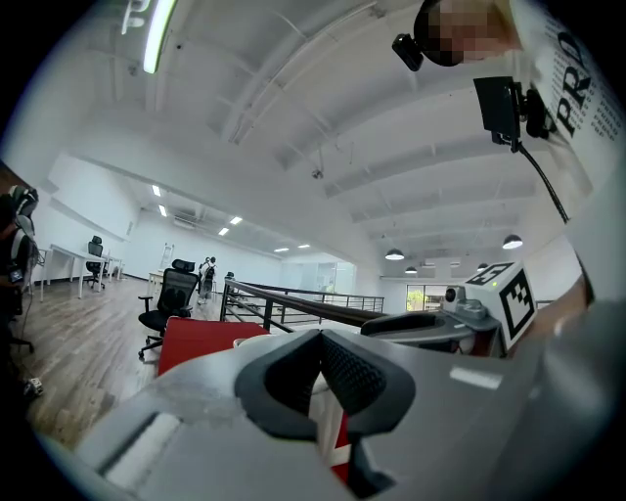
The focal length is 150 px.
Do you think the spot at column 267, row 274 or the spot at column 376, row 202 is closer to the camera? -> the spot at column 376, row 202
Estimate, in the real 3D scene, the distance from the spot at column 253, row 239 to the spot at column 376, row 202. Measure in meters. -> 4.48 metres
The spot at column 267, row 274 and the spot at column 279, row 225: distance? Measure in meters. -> 3.31 metres
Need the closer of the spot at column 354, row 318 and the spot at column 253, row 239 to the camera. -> the spot at column 354, row 318
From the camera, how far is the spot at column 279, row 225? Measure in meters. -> 2.88 metres
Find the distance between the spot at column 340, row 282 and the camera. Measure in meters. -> 5.18 metres
